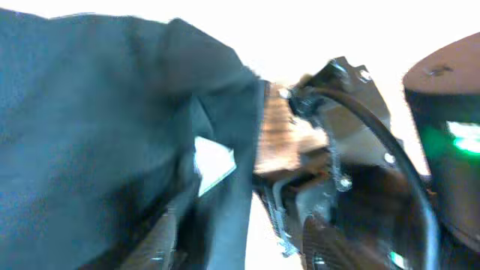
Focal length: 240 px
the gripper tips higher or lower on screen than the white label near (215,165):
lower
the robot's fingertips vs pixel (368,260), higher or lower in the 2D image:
higher
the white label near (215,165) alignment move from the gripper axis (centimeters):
left by 2.4 and down by 5.7
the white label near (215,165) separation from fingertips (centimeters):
14.2
